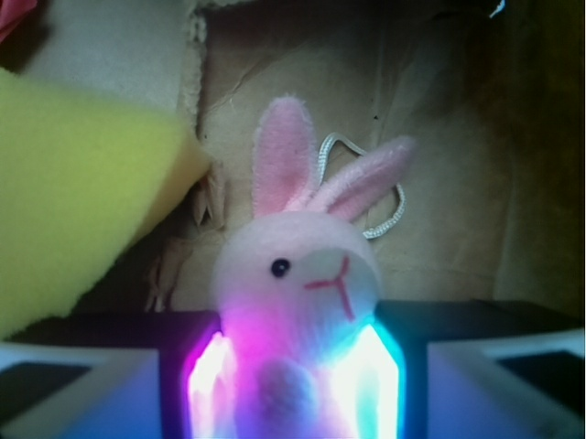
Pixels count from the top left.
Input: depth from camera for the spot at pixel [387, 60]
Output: 7.9 centimetres
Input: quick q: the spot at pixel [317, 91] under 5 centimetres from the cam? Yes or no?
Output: no
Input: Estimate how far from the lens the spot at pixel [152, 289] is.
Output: 6.7 centimetres
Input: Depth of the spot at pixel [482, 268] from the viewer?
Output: 7.4 centimetres
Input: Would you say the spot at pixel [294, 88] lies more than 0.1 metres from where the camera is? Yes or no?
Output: no
